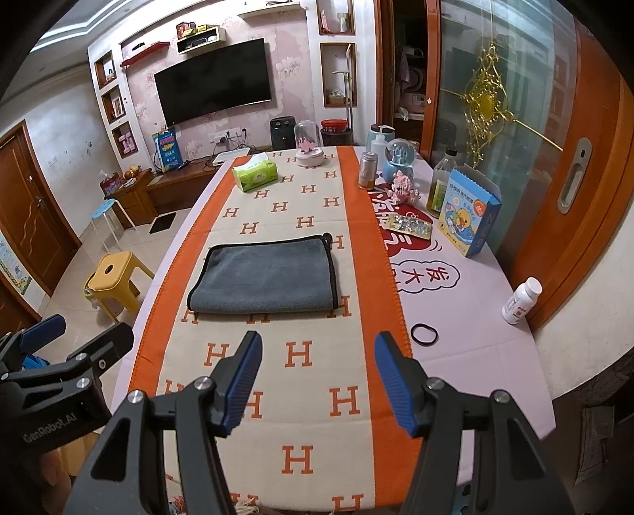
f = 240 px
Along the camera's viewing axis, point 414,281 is forty-seven centimetres out.
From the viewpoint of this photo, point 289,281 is forty-seven centimetres away.
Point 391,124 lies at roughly one hundred forty-three centimetres from the camera.
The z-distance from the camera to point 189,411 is six centimetres.
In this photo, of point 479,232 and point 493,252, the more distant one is point 493,252.
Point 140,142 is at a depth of one hundred seventy-five centimetres.
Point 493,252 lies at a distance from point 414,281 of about thirty-five centimetres.
